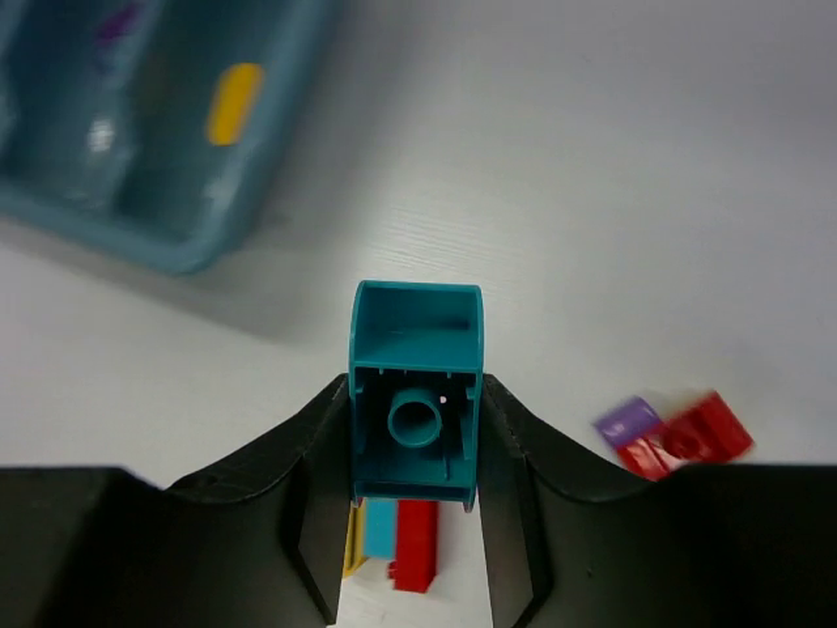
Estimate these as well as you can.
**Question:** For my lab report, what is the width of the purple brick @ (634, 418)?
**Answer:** roughly 30 millimeters

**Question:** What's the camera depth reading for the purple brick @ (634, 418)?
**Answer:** roughly 281 millimeters

